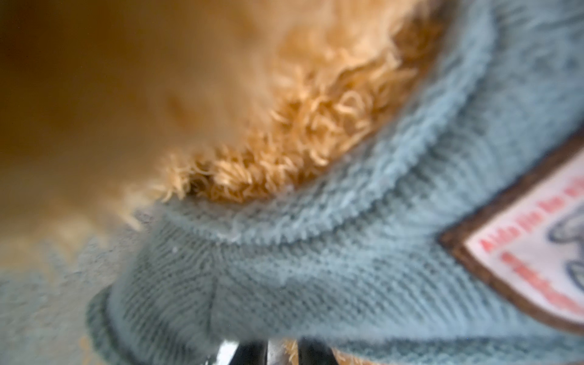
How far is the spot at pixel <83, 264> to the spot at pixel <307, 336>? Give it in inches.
3.9 inches
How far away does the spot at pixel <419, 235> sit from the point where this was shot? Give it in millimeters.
55 millimeters
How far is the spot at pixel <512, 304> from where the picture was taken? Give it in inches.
2.0 inches
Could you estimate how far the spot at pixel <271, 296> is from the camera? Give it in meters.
0.066 meters
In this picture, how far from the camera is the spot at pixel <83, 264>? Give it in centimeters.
8.9 centimeters
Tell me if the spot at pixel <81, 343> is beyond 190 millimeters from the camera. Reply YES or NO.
NO
